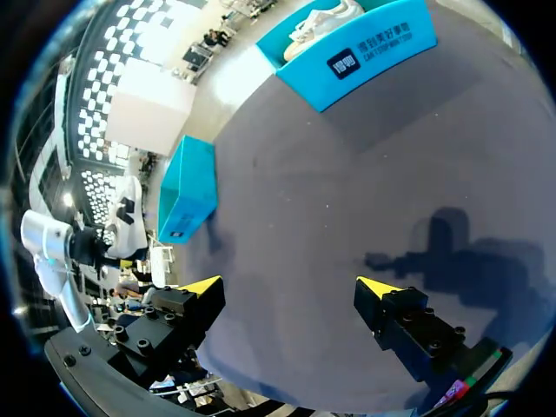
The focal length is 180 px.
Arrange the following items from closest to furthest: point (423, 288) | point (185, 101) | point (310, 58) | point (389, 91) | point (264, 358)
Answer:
point (423, 288) < point (310, 58) < point (389, 91) < point (264, 358) < point (185, 101)

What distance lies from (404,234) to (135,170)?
881.0 cm

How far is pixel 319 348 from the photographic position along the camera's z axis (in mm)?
278

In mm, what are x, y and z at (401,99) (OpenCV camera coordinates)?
(201, -205, 236)

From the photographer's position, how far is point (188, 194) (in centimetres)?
49.2

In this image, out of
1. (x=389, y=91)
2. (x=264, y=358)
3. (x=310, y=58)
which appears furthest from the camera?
(x=264, y=358)

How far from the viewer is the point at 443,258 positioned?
0.18 m

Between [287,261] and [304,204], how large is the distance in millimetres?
117

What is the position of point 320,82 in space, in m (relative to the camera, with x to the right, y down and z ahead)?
(0.056, -0.246, 0.276)

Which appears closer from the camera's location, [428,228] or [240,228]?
[428,228]

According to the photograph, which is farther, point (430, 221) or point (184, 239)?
point (184, 239)

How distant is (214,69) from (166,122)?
221.9 centimetres

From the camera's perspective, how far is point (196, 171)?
553 mm

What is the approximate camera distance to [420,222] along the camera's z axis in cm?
21.3

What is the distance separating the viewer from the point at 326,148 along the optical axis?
1.088 ft

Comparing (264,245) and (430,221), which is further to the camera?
(264,245)

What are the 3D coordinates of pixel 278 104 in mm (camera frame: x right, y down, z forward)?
(-33, -306, 449)

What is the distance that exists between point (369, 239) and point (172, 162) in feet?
2.62

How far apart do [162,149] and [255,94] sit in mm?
5979

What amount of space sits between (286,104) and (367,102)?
0.753ft

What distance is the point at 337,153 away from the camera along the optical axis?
31.5cm

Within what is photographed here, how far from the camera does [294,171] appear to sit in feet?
1.23

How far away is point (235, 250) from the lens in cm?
47.2
